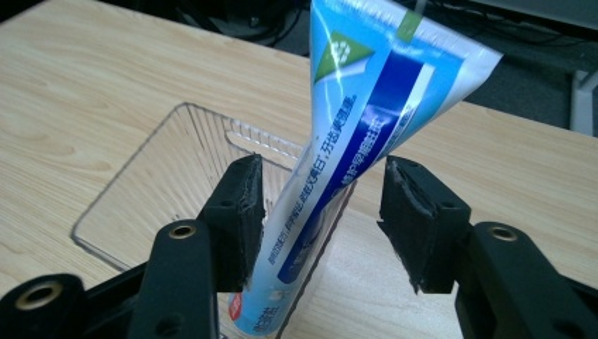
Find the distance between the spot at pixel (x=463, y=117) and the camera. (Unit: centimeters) 32.6 cm
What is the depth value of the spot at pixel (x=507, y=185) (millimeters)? 276 mm
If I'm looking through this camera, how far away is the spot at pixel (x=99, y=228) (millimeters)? 151 mm
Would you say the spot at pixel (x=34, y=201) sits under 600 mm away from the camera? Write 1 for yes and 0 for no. 1
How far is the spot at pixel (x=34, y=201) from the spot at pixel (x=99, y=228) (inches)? 7.3 in
